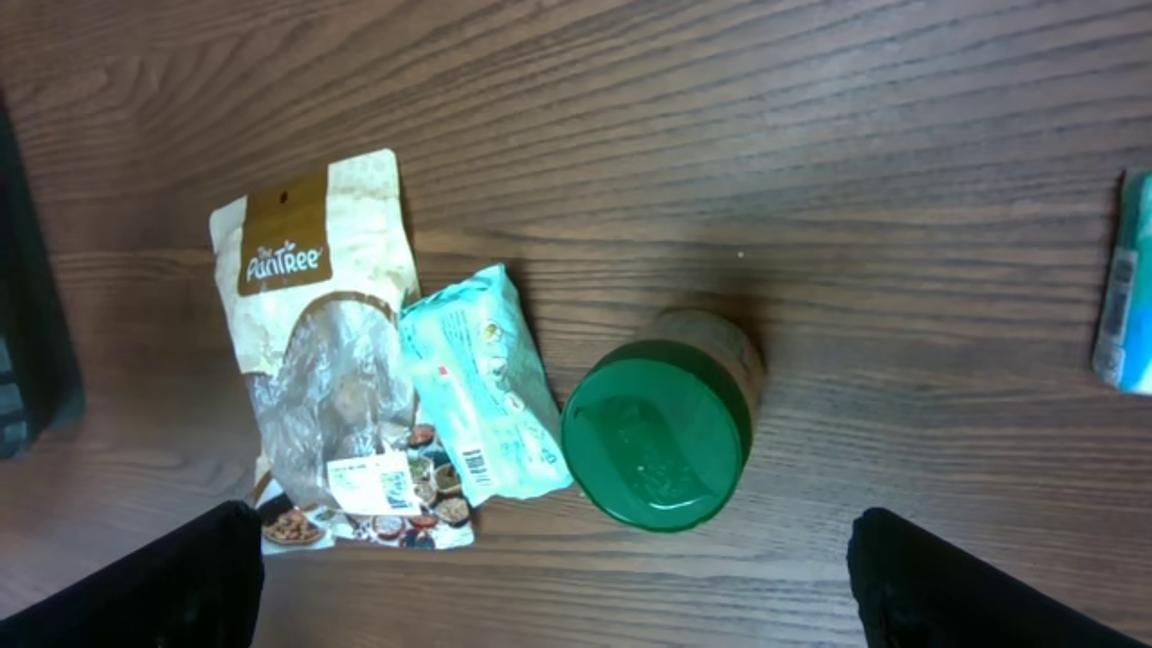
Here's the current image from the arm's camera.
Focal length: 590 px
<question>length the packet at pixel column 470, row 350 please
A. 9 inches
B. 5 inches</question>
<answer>B</answer>
